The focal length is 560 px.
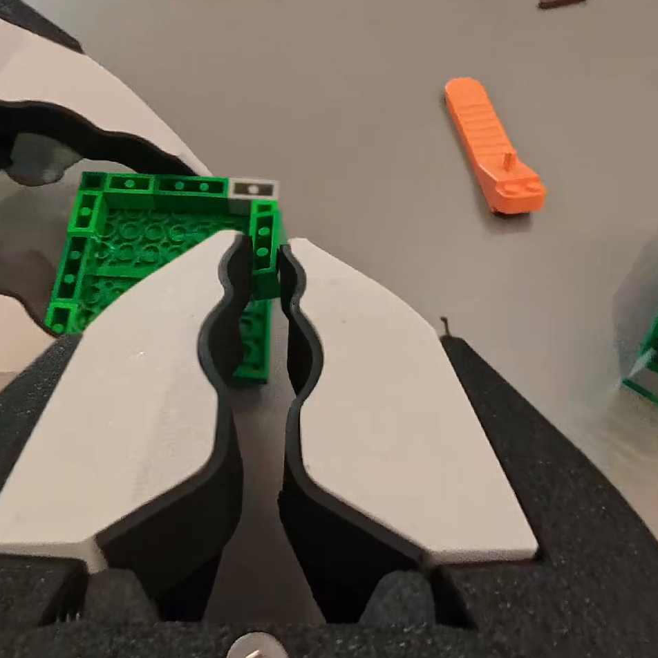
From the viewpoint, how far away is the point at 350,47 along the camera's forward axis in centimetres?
24.9

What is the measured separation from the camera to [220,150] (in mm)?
215

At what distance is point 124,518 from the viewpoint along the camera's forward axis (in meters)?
0.07

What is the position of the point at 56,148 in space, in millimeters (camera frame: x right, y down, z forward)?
(-93, -61, 171)

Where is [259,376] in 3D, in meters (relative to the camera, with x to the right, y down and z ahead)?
(-0.022, 0.012, 0.157)

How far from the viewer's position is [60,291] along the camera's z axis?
6.04 inches

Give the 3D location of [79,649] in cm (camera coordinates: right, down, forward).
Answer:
(-2.3, 2.9, 5.1)

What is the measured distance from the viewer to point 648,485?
0.558 ft

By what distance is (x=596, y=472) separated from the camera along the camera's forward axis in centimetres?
7.9

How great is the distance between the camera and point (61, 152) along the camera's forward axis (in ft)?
0.57

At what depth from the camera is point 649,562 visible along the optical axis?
0.07 m

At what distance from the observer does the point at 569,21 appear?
0.26m
